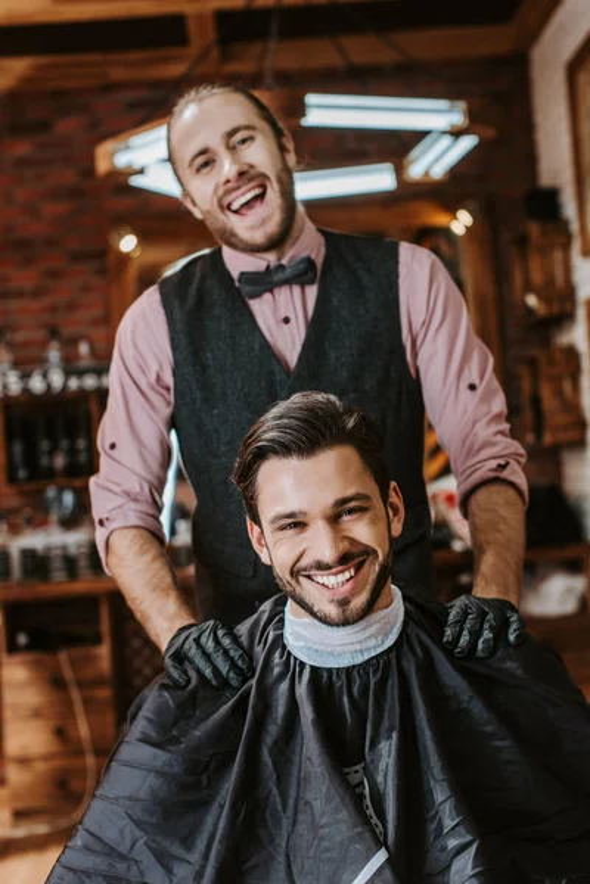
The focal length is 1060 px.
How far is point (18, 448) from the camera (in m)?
5.07
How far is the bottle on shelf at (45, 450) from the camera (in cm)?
507.0
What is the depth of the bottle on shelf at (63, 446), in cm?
507.0
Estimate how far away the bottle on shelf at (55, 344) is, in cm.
510.9
